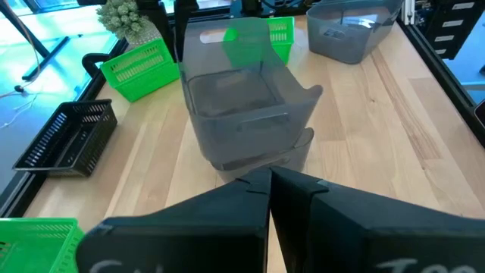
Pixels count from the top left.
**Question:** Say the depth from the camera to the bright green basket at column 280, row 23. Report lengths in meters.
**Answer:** 0.575 meters

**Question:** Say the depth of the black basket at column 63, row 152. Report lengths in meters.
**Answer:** 0.464 meters

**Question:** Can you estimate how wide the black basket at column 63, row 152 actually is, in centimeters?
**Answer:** 16.2 centimeters

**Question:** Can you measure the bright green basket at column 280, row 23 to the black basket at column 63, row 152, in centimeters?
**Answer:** 53.6 centimeters

